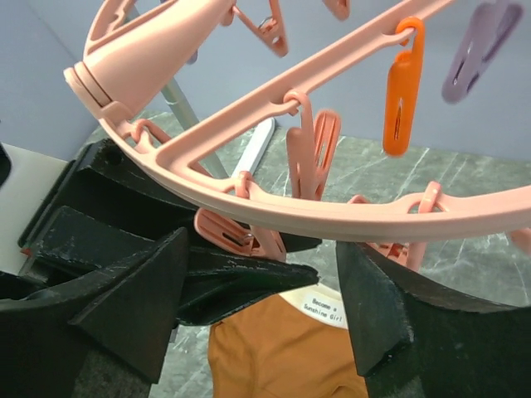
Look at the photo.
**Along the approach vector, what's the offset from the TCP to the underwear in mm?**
42mm

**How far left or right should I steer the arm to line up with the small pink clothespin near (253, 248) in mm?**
left 4mm

